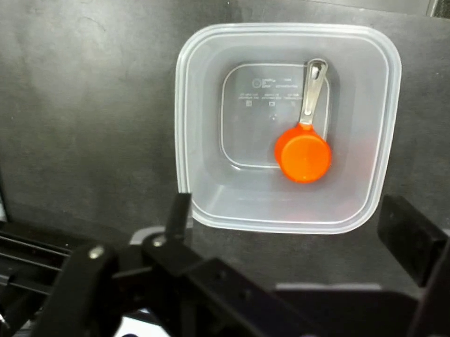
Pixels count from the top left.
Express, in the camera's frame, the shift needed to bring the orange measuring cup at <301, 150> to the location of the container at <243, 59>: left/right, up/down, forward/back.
left 0.056m, up 0.094m and forward 0.015m
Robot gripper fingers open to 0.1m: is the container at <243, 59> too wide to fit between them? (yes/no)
yes
